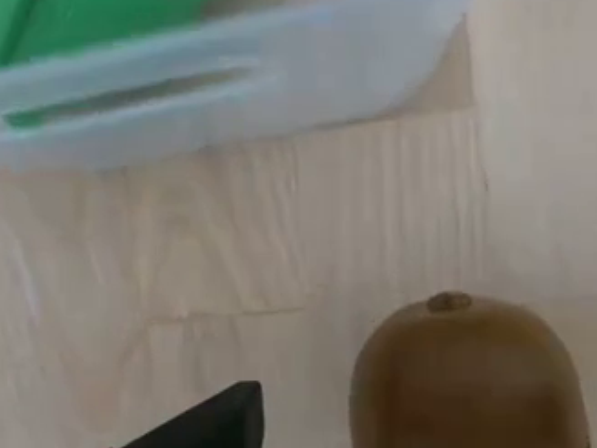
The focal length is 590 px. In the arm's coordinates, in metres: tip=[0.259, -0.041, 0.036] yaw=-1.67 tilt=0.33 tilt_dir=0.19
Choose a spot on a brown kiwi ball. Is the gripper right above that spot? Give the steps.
Brown kiwi ball: pixel (470, 441)
Where the gripper would land: (435, 401)
Error right in the picture ≈ 0.007 m
Error up in the picture ≈ -0.007 m
Picture right, in the arm's axes = (cos(yaw), sin(yaw)) = (cos(-1.67), sin(-1.67)) = (-0.099, -0.995)
Picture up, in the arm's axes = (-sin(yaw), cos(yaw)) = (0.995, -0.099)
Move = error right · picture right + error up · picture up = 0.007 · (-0.099, -0.995) + (-0.007) · (0.995, -0.099) = (-0.008, -0.006) m
Goal = tip + move = (0.259, -0.041) + (-0.008, -0.006) = (0.251, -0.047) m
Length of the move = √((-0.008)² + (-0.006)²) = 0.010 m
Lined up (within 0.02 m)? 0.010 < 0.02, so yes
